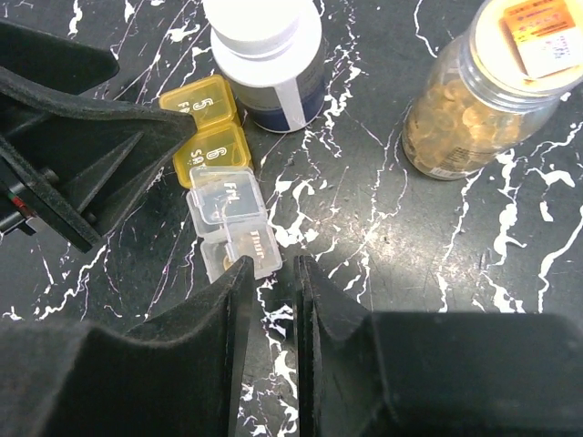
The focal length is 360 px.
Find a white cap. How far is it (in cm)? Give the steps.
Pixel: (256, 27)
Edge pixels: (213, 28), (296, 28)
Apparent span = 296 - 213 = 83 px
True span ≈ 3.1 cm
Depth = focal length * true span / apparent span = 360 * 3.1 / 83 = 13.4 cm
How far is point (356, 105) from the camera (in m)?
0.213
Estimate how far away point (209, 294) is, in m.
0.098
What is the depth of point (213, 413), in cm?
7.1
